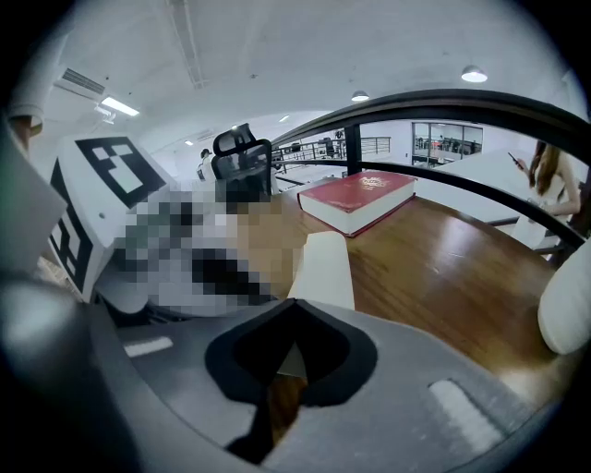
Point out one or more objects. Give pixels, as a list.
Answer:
- case (323, 267)

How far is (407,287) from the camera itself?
0.419 feet

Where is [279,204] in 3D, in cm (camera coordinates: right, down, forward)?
(-5.2, -8.8, 42.3)

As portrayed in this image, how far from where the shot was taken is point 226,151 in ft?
2.835

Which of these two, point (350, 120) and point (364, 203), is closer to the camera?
point (364, 203)

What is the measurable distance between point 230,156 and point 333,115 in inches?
29.48

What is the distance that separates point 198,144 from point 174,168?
989mm

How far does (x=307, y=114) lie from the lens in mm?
3676

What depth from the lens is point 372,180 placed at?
307mm

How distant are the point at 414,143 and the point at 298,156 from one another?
14.827 feet

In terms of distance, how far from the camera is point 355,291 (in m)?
0.145

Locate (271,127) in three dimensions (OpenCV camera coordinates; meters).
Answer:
(-0.730, -3.180, 3.577)

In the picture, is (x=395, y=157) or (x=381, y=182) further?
(x=395, y=157)

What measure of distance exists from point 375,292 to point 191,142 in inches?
186.79

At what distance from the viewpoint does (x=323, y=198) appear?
26.4cm

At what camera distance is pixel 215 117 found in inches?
106.53

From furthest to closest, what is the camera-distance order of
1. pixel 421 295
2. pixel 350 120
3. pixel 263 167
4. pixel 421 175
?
pixel 263 167 → pixel 350 120 → pixel 421 175 → pixel 421 295

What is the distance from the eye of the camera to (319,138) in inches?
170.69
